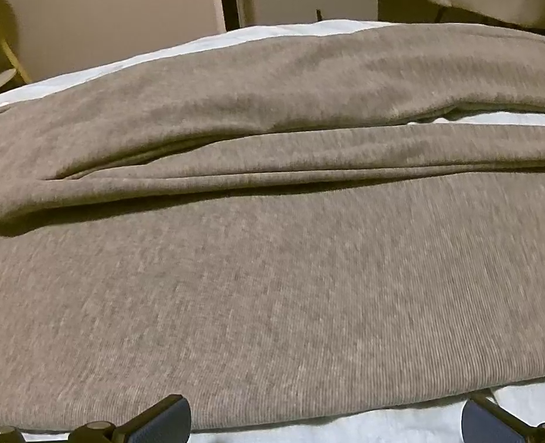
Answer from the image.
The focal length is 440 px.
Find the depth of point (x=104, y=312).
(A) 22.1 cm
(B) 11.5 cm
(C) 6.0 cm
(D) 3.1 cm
(A) 22.1 cm
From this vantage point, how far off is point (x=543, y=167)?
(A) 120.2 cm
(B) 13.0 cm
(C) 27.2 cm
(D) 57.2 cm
(C) 27.2 cm
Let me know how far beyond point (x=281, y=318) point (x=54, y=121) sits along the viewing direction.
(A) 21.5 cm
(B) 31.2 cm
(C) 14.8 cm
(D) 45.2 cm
(C) 14.8 cm
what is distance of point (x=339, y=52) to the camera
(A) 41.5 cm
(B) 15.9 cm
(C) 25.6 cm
(A) 41.5 cm
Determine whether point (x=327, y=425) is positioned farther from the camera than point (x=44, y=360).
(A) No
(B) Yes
(A) No
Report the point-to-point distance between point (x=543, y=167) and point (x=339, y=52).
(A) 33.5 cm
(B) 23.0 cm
(B) 23.0 cm
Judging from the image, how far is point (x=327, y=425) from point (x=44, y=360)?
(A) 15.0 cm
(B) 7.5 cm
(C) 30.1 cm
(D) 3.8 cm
(A) 15.0 cm
